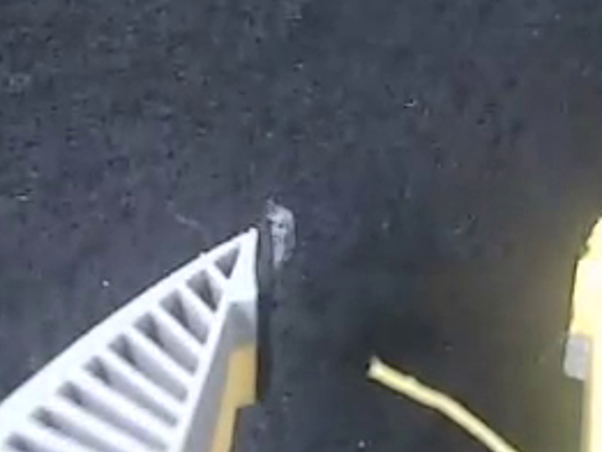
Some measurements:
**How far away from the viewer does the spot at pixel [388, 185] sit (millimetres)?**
167 millimetres

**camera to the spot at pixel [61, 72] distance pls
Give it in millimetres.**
180 millimetres

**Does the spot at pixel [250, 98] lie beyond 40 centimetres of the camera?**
No

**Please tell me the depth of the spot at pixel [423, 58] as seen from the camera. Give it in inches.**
6.9 inches

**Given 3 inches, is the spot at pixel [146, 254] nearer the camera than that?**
No

